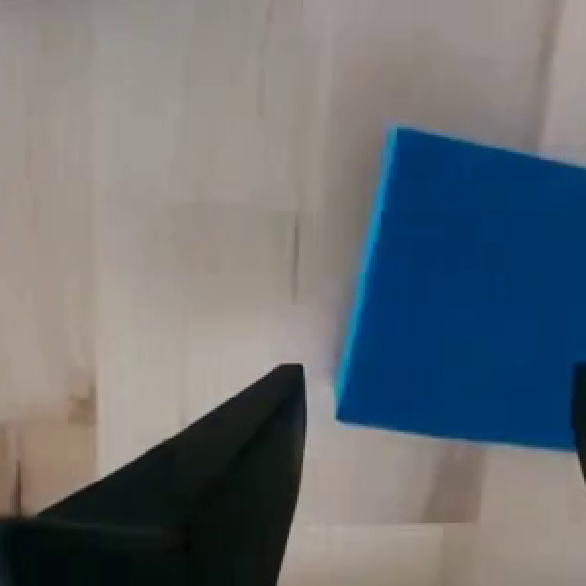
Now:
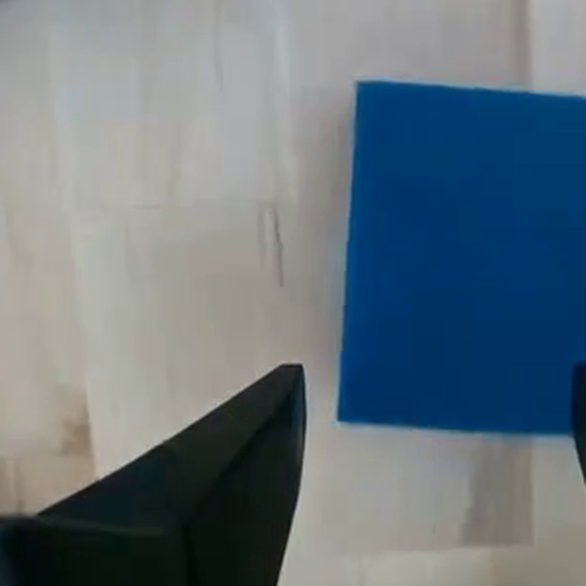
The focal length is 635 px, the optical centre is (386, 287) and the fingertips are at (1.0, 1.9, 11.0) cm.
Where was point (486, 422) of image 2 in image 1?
[468, 429]
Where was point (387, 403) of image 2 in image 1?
[384, 407]
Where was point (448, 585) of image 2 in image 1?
[404, 553]
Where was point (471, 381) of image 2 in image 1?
[456, 396]
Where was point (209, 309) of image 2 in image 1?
[226, 304]
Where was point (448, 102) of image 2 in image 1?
[471, 156]
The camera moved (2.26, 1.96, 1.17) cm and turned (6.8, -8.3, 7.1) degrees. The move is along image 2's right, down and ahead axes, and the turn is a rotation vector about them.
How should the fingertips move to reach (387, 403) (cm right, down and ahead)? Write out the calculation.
Match in image 1: (384, 407)
Lens distortion: small
Corrected for the turn = (384, 407) rotated by (-6.8, 8.3, -7.1) degrees = (498, 483)
Shift in x = 498 - 387 = 111 px
Pixels from centre = 498 - 386 = 112 px
Depth = (focal length * move right - pixels from centre * move ahead) / shift = (635 * 2.26 - 112 * 1.17) / 111 = (1435.1 - 131.04) / 111 = 1304.06 / 111 = 11.7 cm
Right of the camera = (x - centre x) * depth / focal length = (387 - 386) * 11.7 / 635 = 0.0 cm
Down from the camera = (y - centre y) * depth / focal length = (403 - 287) * 11.7 / 635 = 2.1 cm
Offset = (right, down, depth) - fingertips = (0.0, 2.1, 11.7) - (1.0, 1.9, 11.0) = (-1.0, 0.2, 0.7) cm
Would the fingertips close on that exact spot? maybe
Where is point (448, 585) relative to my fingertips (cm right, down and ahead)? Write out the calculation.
Match in image 1: (404, 553)
Lens distortion: small
Corrected for the turn = (404, 553) rotated by (-6.8, 8.3, -7.1) degrees = (542, 642)
Shift in x = 542 - 448 = 94 px
Pixels from centre = 542 - 386 = 156 px
Depth = (focal length * move right - pixels from centre * move ahead) / shift = (635 * 2.26 - 156 * 1.17) / 94 = (1435.1 - 182.52) / 94 = 1252.58 / 94 = 13.3 cm
Right of the camera = (x - centre x) * depth / focal length = (448 - 386) * 13.3 / 635 = 1.3 cm
Down from the camera = (y - centre y) * depth / focal length = (585 - 287) * 13.3 / 635 = 6.2 cm
Offset = (right, down, depth) - fingertips = (1.3, 6.2, 13.3) - (1.0, 1.9, 11.0) = (0.3, 4.3, 2.3) cm
Would the fingertips close on that exact spot? no
